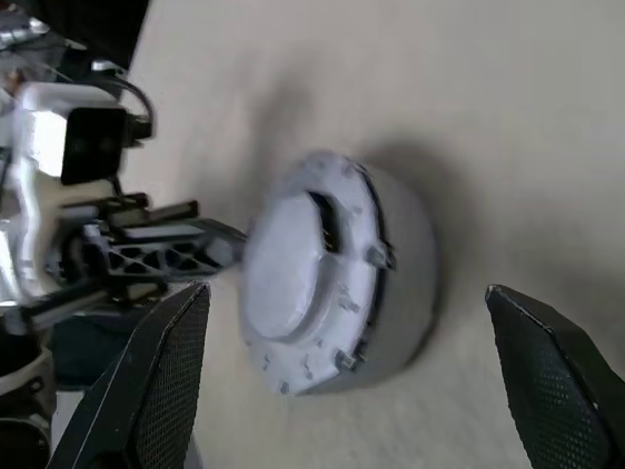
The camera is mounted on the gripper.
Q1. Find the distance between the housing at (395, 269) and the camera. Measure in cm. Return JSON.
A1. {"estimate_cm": 12.7}

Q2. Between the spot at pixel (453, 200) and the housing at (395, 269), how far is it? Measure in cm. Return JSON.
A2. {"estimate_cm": 4.0}

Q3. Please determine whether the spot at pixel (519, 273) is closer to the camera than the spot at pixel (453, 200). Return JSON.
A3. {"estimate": true}

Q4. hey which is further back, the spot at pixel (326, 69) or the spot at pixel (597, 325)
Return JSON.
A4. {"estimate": "spot at pixel (326, 69)"}

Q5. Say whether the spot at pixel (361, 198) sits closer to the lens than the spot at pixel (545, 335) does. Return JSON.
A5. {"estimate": false}

